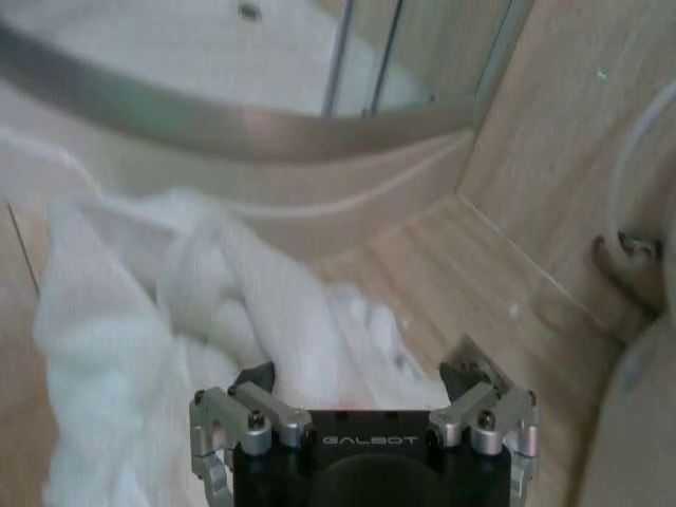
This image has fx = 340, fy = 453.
<question>Depth reading at the spot at (163, 428) (centimeters)?</question>
<answer>21.4 cm.</answer>
<question>How far is it from the spot at (163, 428) over to the spot at (176, 336) (centimeters)?</question>
<answer>5.1 cm.</answer>
<question>In this picture, how far from the camera is the spot at (185, 57) (centimeters)?</question>
<answer>65.7 cm.</answer>
<question>What distance separates the spot at (484, 67) from the camera (centimeters)?</question>
<answer>70.8 cm.</answer>
<question>Estimate the distance from the camera to the spot at (176, 336). Answer in centimeters.</question>
<answer>24.8 cm.</answer>
